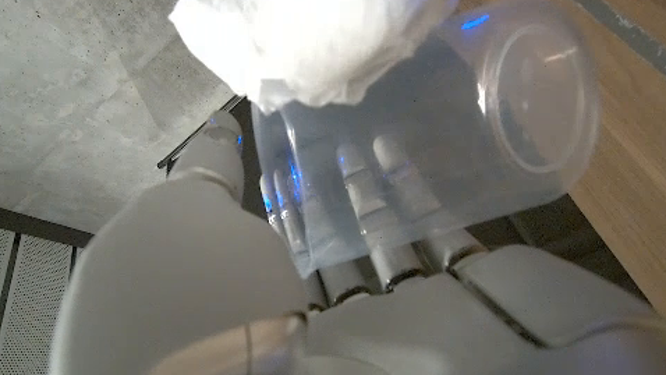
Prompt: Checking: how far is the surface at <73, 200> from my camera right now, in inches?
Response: Somewhere near 42.2 in.

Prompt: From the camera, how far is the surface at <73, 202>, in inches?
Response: Roughly 42.5 in from the viewpoint.

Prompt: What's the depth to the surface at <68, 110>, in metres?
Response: Maybe 0.844 m.

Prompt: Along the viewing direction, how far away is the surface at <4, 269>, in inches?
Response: It's 37.1 in away.

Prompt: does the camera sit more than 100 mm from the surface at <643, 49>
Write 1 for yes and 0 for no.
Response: 1

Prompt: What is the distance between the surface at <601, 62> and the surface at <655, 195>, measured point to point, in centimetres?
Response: Straight line: 11.9 cm.

